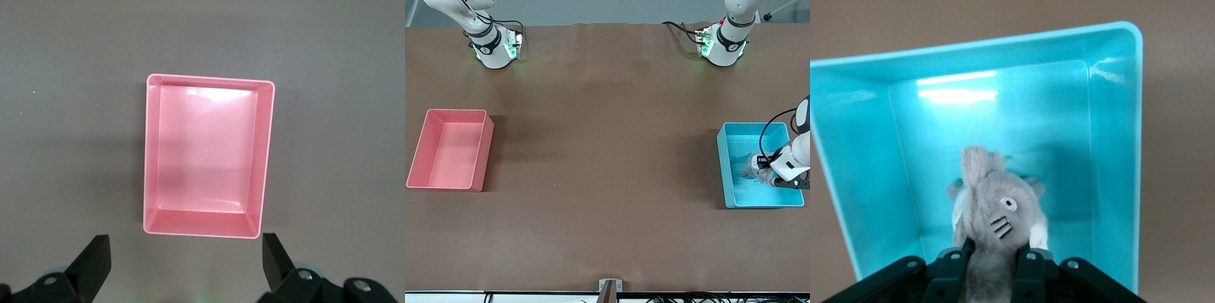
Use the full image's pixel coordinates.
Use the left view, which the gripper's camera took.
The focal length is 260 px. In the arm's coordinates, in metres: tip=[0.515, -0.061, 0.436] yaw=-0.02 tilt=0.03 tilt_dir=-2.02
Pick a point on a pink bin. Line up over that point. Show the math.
Pink bin: pixel (205, 150)
Going straight down, the gripper lands at: (199, 142)
Gap right in the image ≈ 0.013 m
Gap up in the image ≈ -0.019 m
Image right, in the arm's axes = (cos(yaw), sin(yaw)) = (cos(-0.02), sin(-0.02)) = (1.000, -0.020)
Image up, in the arm's axes = (-sin(yaw), cos(yaw)) = (0.020, 1.000)
Move = gap right × image right + gap up × image up = 0.013 × (1.000, -0.020) + (-0.019) × (0.020, 1.000) = (0.013, -0.019) m
Target = tip + move = (0.515, -0.061) + (0.013, -0.019) = (0.528, -0.080) m
Length of the move = √(0.013² + (-0.019)²) = 0.023 m
Lined up before moving (within 0.02 m)? 0.023 ≥ 0.02, so no
